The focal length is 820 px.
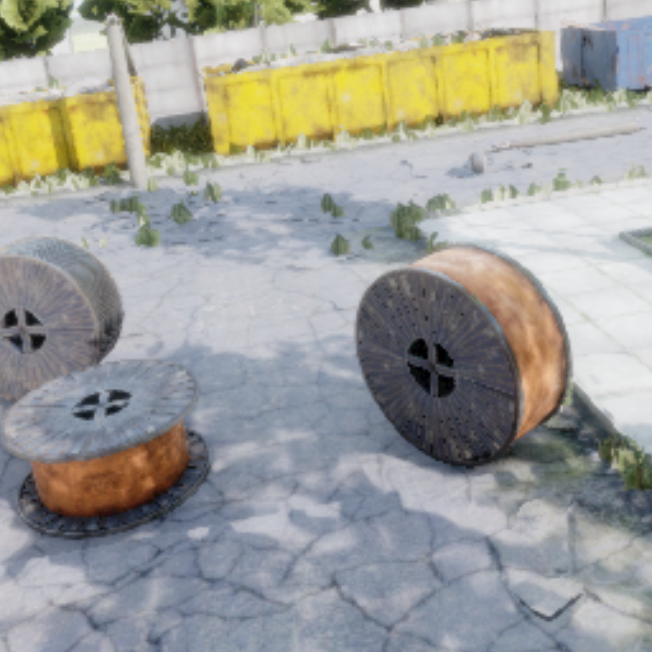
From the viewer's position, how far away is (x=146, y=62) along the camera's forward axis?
103 feet

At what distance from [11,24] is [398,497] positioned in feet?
93.6

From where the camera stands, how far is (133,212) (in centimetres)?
2034

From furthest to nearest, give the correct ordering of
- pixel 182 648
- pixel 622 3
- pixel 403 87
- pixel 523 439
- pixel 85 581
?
1. pixel 622 3
2. pixel 403 87
3. pixel 523 439
4. pixel 85 581
5. pixel 182 648

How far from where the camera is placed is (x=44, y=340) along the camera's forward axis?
1112 centimetres

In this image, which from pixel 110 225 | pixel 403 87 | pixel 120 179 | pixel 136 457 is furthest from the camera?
pixel 403 87

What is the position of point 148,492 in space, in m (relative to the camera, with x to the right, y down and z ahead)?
(-1.80, 1.62, 8.55)

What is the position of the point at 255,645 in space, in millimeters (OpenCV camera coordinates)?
(-553, 2408, 6767)

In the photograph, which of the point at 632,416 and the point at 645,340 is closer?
the point at 632,416

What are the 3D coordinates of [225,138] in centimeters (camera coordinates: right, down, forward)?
(-329, -619, 2586)

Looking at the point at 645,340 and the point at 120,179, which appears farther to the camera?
the point at 120,179

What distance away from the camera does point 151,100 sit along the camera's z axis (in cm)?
3194

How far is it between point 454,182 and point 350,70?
26.9 ft

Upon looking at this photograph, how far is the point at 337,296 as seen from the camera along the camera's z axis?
13.4 meters

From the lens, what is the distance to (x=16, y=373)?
35.7 ft

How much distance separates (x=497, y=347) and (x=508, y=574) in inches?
74.2

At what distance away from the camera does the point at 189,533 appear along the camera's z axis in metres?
8.14

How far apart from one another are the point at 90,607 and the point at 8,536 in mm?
1589

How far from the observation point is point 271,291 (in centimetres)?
1398

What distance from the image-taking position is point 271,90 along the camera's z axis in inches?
1003

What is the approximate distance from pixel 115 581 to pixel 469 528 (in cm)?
319

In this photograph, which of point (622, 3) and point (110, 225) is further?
point (622, 3)

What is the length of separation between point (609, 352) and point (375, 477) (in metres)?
3.80
